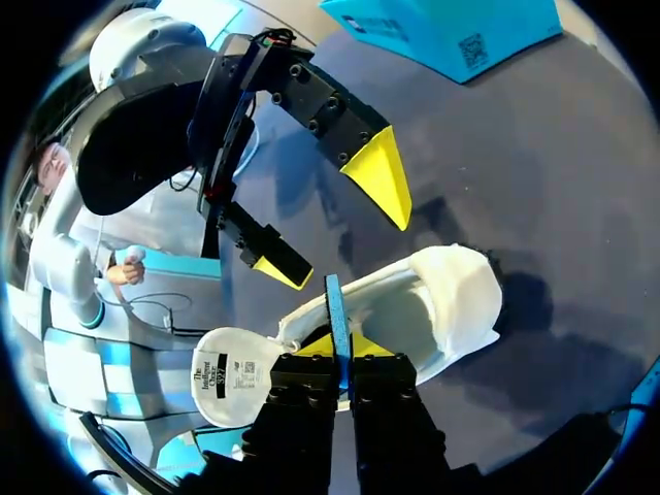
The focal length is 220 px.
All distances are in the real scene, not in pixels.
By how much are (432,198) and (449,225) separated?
3.3 centimetres

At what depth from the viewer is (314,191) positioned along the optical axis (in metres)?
0.313

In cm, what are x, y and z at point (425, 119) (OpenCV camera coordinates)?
(9.7, -16.1, 21.1)

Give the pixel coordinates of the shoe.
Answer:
[437, 309]

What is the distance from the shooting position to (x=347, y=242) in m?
0.260

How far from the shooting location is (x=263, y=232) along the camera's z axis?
14.2cm

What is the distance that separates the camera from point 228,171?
0.124m

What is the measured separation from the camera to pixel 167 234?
2.041 feet

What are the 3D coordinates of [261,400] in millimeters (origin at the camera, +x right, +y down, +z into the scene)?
(-69, 123, 141)

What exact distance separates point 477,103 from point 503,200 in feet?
0.409

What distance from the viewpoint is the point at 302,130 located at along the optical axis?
371 millimetres

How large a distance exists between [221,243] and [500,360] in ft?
2.128

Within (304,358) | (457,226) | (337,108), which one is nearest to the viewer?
(337,108)

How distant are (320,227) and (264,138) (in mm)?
376

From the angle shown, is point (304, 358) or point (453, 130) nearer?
point (304, 358)

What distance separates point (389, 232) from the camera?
0.739 ft

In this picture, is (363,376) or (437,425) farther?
(437,425)

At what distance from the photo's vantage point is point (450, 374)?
0.160 metres
